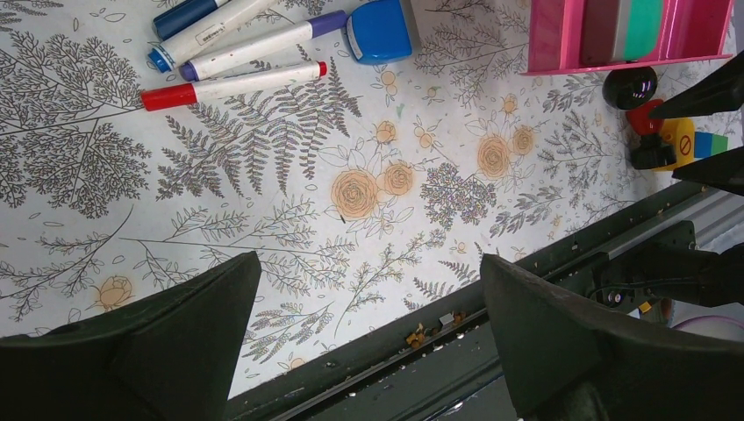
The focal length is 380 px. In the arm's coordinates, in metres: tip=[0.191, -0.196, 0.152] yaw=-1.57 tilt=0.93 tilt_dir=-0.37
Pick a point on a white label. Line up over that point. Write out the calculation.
White label: pixel (215, 30)
Going straight down, the gripper lands at: (284, 234)
Offset right in the image: about -0.048 m
Offset up in the image: about 0.133 m
Image right, in the arm's axes = (cos(yaw), sin(yaw)) = (cos(-1.57), sin(-1.57)) = (0.001, -1.000)
Image up, in the arm's axes = (-sin(yaw), cos(yaw)) = (1.000, 0.001)
Move = offset right * image right + offset up * image up = -0.048 * (0.001, -1.000) + 0.133 * (1.000, 0.001) = (0.133, 0.048) m
Goal = tip + move = (0.191, -0.196) + (0.133, 0.048) = (0.324, -0.148) m
Distance to move = sqrt(0.133^2 + 0.048^2) = 0.141 m
Already lined up (within 0.02 m)? 0.141 >= 0.02, so no
